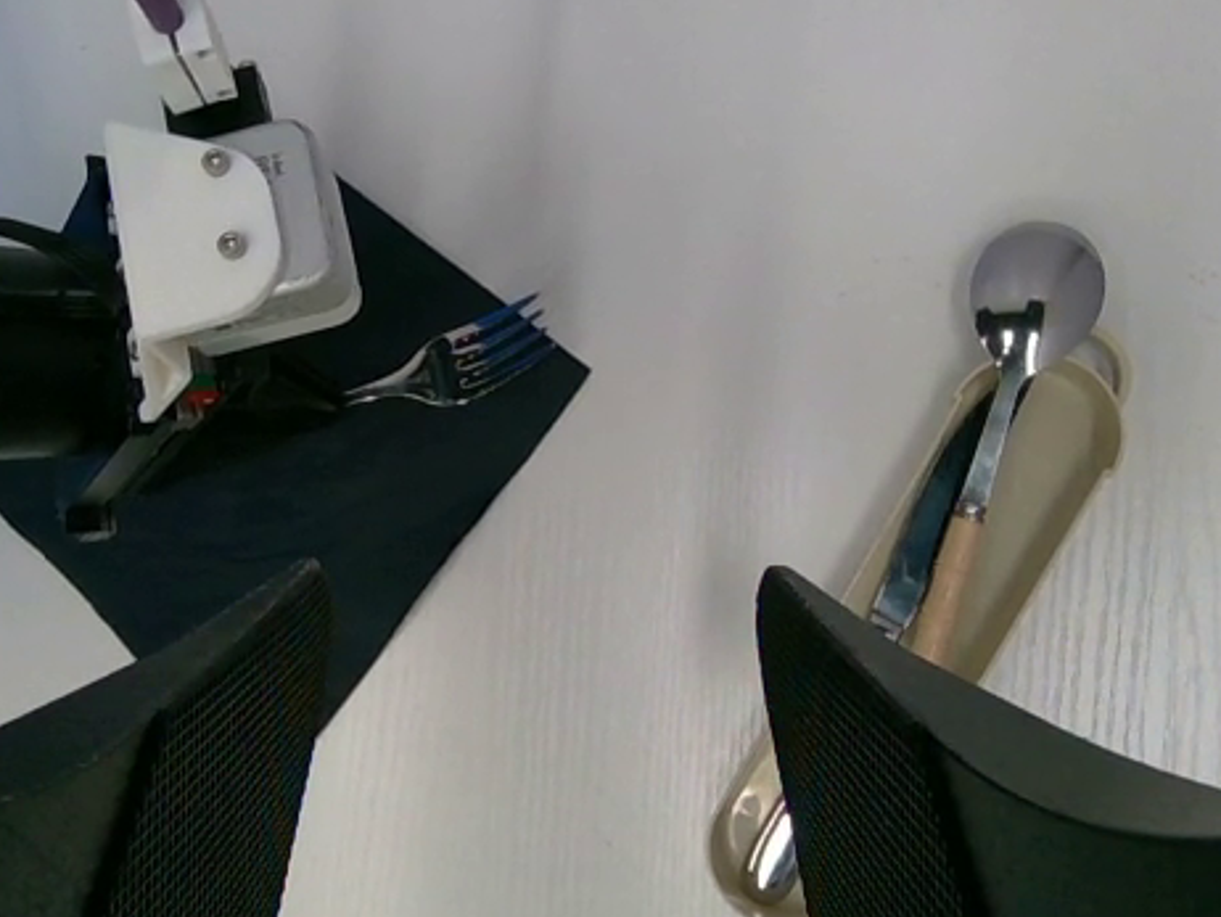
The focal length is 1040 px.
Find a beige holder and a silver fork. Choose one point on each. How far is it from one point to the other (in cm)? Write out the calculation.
Beige holder: at (1066, 440), depth ~ 31.5 cm
Silver fork: at (474, 360), depth ~ 37.6 cm
Gap in the image plane ~ 18.8 cm
Depth gap = 37.6 - 31.5 = 6.1 cm
Total distance = sqrt(gap in the image plane**2 + depth gap**2) = sqrt(18.8**2 + 6.1**2) = 19.8 cm
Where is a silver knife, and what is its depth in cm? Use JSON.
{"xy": [773, 862], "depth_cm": 33.1}
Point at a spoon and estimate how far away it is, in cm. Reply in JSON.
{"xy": [1037, 289], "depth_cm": 31.7}
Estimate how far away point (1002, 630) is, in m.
0.32
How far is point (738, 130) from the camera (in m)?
0.36
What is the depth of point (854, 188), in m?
0.34
